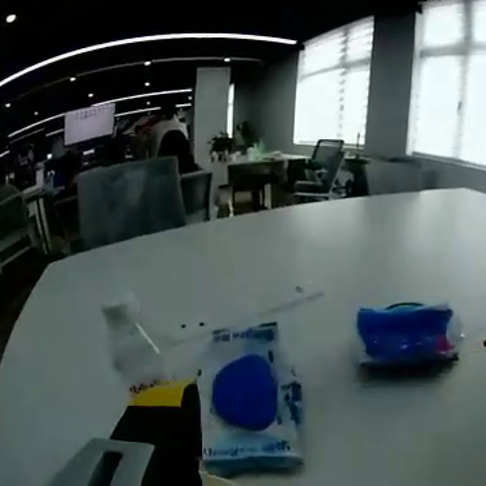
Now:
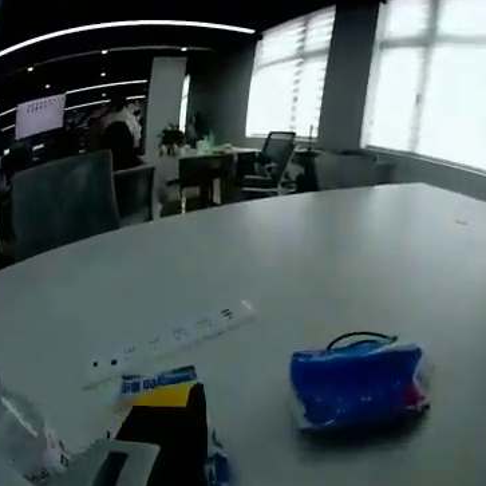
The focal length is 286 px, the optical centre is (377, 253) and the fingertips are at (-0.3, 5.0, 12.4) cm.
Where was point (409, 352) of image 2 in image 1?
[442, 311]
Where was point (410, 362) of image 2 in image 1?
[443, 319]
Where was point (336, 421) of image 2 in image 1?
[388, 358]
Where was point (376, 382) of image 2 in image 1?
[418, 332]
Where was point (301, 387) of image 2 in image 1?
[364, 332]
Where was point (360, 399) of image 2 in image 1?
[406, 343]
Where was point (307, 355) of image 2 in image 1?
[370, 309]
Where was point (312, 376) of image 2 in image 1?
[373, 324]
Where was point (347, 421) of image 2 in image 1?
[396, 359]
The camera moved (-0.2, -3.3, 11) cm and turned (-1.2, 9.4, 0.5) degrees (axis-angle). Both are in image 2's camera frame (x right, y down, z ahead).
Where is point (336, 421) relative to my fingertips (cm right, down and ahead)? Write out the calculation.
In image 1: (388, 358)
Lens distortion: too large to triangulate
Estimated depth: about 23.7 cm
Right of the camera: about -3.8 cm
Down from the camera: about 16.0 cm
From the fingertips = (right, down, depth) - fingertips = (-3.8, 16.0, 23.7) - (-0.3, 5.0, 12.4) = (-3.5, 11.0, 11.3) cm
Between the fingers? no
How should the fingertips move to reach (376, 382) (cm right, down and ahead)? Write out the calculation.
In image 1: (418, 332)
Lens distortion: too large to triangulate
Estimated depth: about 26.6 cm
Right of the camera: about 0.0 cm
Down from the camera: about 12.9 cm
From the fingertips = (right, down, depth) - fingertips = (0.0, 12.9, 26.6) - (-0.3, 5.0, 12.4) = (0.3, 7.9, 14.2) cm
Between the fingers? no
